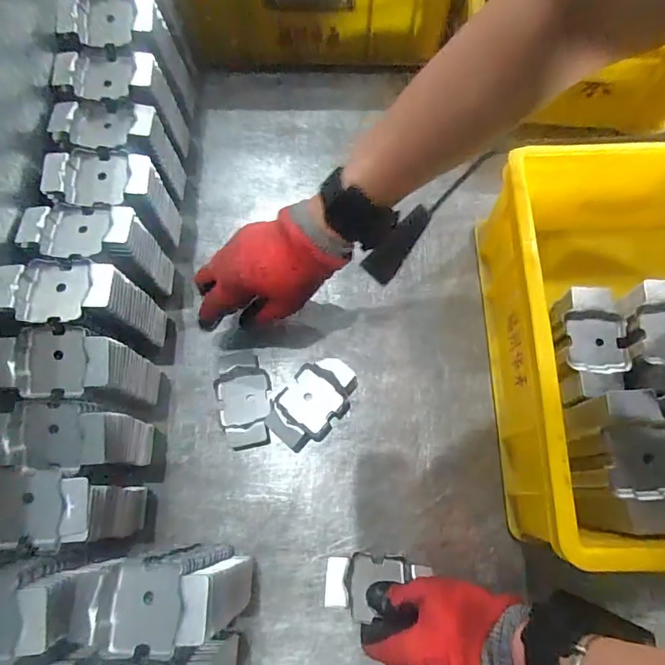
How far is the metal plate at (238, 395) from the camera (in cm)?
47.1
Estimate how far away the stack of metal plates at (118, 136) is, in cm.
49.4
